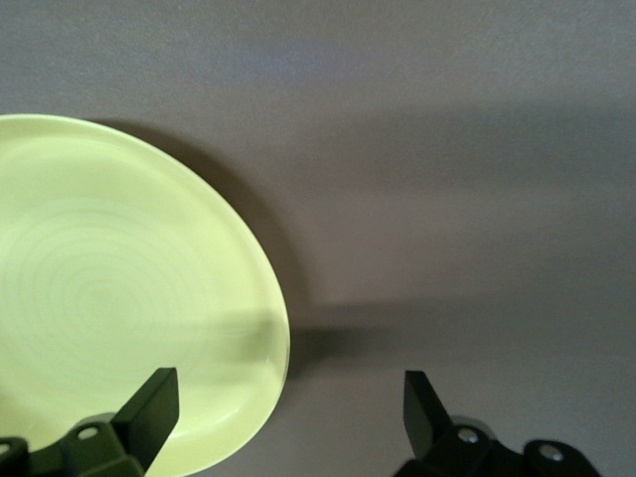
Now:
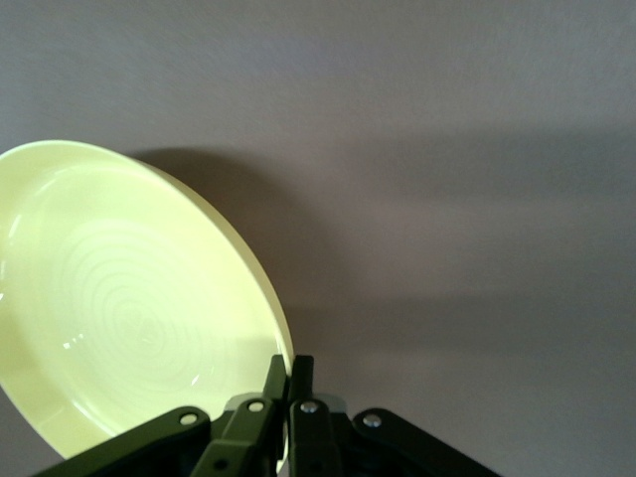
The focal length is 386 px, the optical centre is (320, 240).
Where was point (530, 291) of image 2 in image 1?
[502, 223]
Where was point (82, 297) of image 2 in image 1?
out of view
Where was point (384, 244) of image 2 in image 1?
[321, 174]
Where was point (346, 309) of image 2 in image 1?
[283, 259]
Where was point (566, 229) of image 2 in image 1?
[542, 140]
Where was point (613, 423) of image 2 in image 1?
[607, 379]
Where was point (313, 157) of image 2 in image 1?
[223, 65]
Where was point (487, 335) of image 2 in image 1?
[455, 281]
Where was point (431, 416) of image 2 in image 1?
[397, 385]
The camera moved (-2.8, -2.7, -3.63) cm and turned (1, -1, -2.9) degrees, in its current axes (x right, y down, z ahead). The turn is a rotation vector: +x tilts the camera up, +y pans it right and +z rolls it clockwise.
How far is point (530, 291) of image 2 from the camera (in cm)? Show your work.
Match in image 1: (502, 223)
Lens distortion: small
Without the rotation = (502, 223) rotated by (-1, 1, 2.9) degrees = (511, 239)
Shift in y = 239 - 291 = -52 px
Pixels from centre = 239 - 240 = -1 px
Depth = (focal length × move down - pixels from centre × move ahead) / shift = (386 × (-2.7) - (-1) × (-3.63)) / (-52) = (-1042.2 - 3.63) / (-52) = -1045.83 / (-52) = 20.1 cm
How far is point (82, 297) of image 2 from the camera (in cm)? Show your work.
Match in image 1: out of view, so can't triangulate
Estimated depth ≈ 19.9 cm
